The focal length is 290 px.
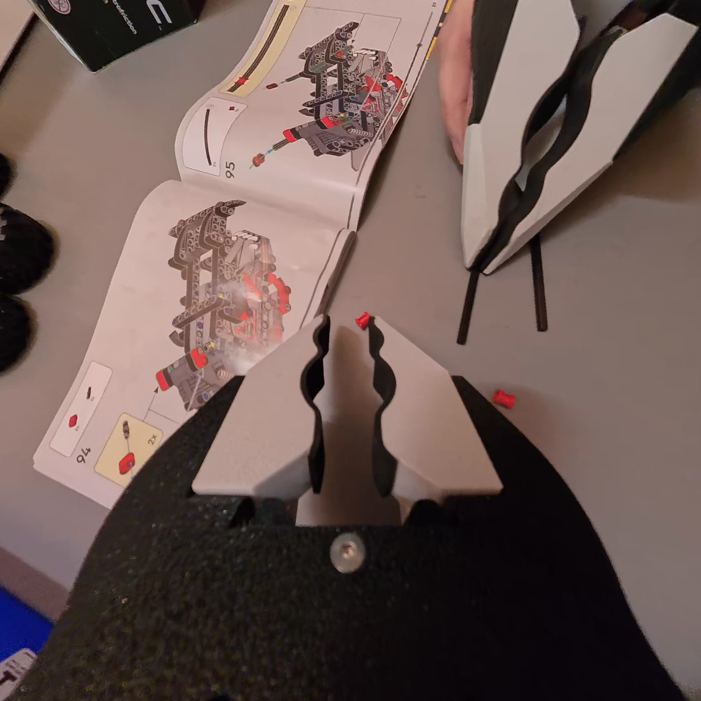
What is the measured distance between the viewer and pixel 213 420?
0.079 metres

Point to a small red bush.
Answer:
(362, 320)

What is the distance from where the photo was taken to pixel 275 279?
6.59 inches

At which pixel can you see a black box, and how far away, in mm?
[114, 30], 214 mm

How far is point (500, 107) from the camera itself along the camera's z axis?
0.119 meters

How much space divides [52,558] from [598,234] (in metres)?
0.348

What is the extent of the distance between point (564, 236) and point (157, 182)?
26.0 cm

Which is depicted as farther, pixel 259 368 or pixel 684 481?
pixel 684 481

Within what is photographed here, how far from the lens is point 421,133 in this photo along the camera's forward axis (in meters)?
0.188

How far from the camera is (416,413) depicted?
0.270 ft

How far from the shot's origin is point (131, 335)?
174 millimetres

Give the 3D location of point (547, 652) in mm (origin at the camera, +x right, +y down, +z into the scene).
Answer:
(27, 41, 40)

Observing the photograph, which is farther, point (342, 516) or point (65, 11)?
point (65, 11)

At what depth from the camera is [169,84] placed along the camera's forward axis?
0.218m

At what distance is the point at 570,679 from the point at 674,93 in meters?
0.184

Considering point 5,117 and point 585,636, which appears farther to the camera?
point 5,117

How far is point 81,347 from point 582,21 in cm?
29.4

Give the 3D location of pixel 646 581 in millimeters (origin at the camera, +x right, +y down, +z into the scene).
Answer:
(131, 102, 130)

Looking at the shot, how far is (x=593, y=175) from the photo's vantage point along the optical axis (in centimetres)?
12.7

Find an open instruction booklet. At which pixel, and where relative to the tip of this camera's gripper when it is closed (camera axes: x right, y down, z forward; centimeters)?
(227, 265), offset (-7.1, -3.5, 1.7)
